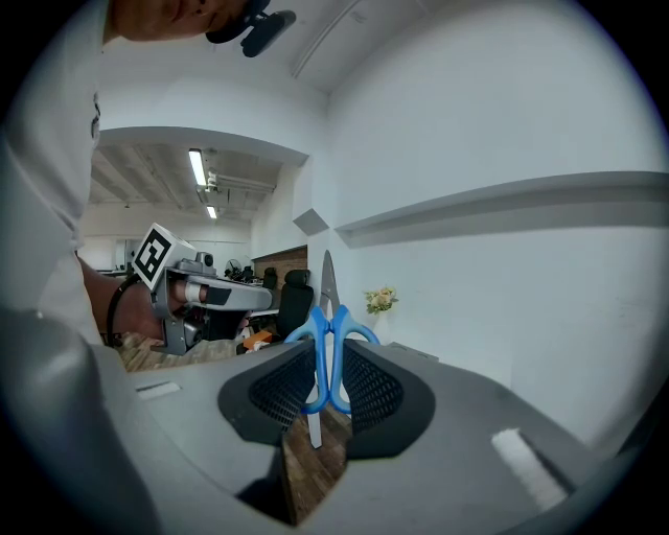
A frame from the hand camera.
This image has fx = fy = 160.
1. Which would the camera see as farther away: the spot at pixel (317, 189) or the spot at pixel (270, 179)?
The spot at pixel (270, 179)
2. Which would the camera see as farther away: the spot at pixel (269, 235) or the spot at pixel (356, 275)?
The spot at pixel (269, 235)
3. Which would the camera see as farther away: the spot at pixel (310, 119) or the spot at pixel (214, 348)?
The spot at pixel (214, 348)
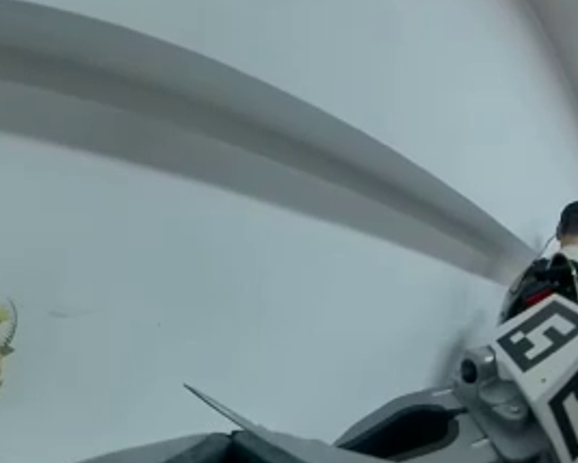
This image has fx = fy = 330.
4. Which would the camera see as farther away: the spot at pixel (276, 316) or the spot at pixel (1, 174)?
The spot at pixel (276, 316)
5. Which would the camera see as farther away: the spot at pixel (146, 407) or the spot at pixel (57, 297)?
The spot at pixel (146, 407)
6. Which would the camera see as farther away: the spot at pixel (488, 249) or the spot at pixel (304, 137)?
The spot at pixel (488, 249)
